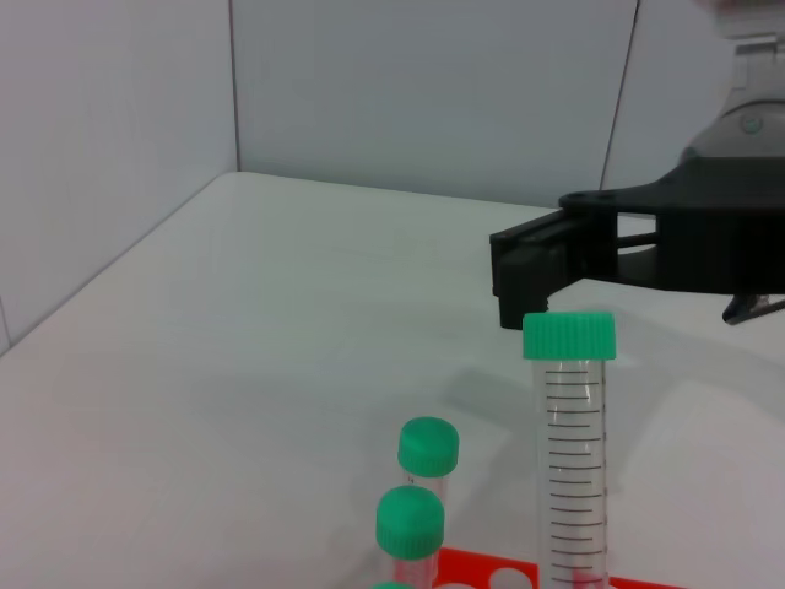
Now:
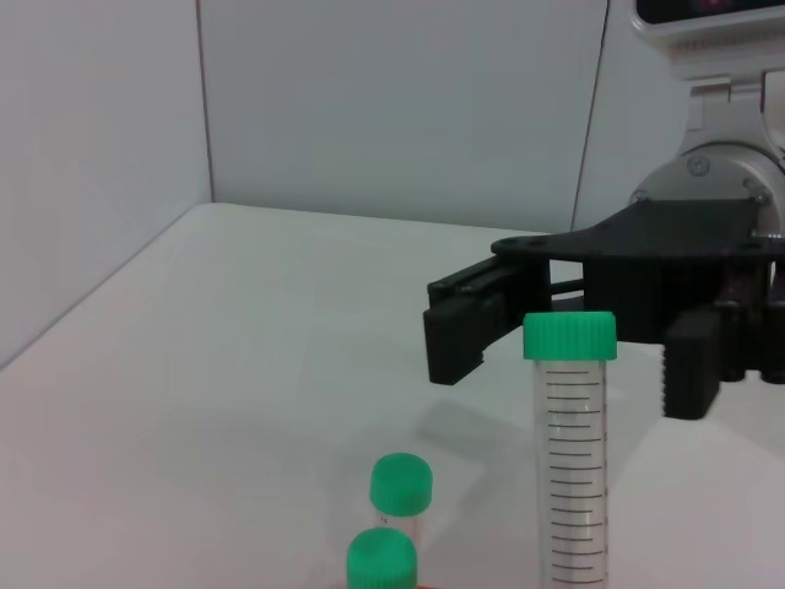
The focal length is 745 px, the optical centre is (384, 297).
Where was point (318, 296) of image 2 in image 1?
[344, 264]
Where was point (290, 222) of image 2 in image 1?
[316, 191]
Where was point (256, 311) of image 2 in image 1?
[284, 278]
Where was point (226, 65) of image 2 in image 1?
[253, 32]
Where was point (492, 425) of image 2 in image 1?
[517, 392]
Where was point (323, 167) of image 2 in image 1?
[349, 135]
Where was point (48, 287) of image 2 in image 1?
[81, 254]
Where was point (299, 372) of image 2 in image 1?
[327, 339]
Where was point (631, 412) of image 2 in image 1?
[657, 381]
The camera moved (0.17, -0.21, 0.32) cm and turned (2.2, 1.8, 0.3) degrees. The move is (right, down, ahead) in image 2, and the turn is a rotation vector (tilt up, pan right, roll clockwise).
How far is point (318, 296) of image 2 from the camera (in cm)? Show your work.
In image 1: (344, 264)
Lens distortion: small
With the camera's turn undone = (344, 264) rotated by (-2.2, -1.8, -0.3) degrees = (320, 293)
Parallax in y = 293 − 296 = -3 px, too small to triangulate
Estimated depth ≈ 62.1 cm
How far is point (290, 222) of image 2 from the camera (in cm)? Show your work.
In image 1: (316, 191)
Lens distortion: small
With the camera's turn undone = (316, 191) rotated by (-2.2, -1.8, -0.3) degrees = (292, 220)
Parallax in x = 292 − 290 = 2 px, too small to triangulate
Estimated depth ≈ 76.6 cm
